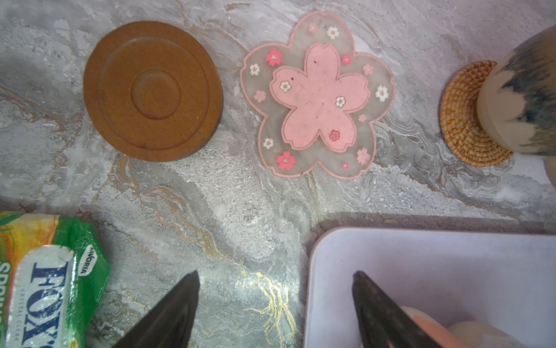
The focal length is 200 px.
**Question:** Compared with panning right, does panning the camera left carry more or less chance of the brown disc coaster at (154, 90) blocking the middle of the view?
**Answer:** more

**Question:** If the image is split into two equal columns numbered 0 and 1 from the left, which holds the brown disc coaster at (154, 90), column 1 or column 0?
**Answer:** column 0

